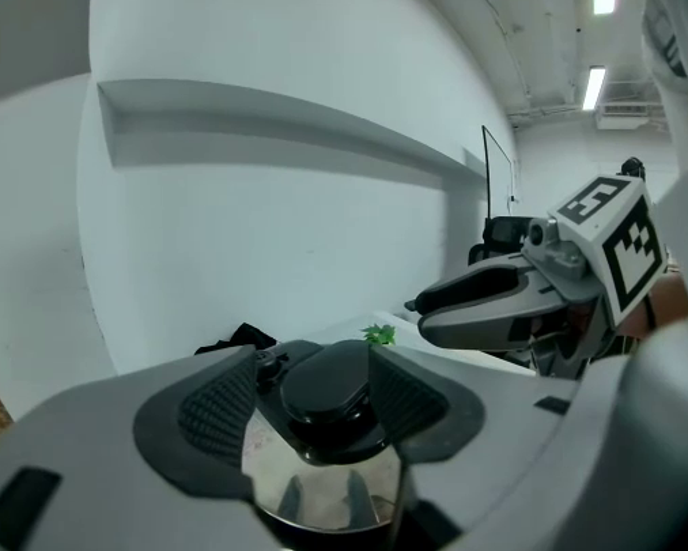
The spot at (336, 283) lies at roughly 31.6 inches from the camera.
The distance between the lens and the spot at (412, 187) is 41.0 inches.
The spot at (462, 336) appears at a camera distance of 5.1 inches.
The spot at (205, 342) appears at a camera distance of 20.2 inches.
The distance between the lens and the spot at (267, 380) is 6.7 inches.
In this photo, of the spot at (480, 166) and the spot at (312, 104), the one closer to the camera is the spot at (312, 104).
